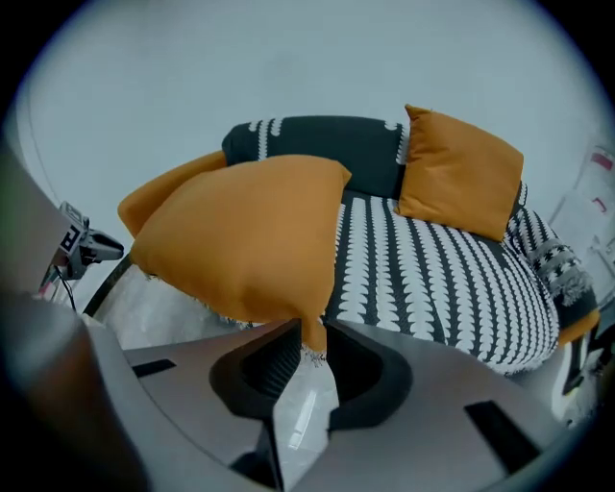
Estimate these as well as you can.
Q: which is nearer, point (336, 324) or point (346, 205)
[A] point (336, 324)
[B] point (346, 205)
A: [A]
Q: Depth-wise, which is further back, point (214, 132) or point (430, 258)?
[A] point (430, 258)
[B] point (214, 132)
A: [B]
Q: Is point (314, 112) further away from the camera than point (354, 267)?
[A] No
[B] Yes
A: [B]
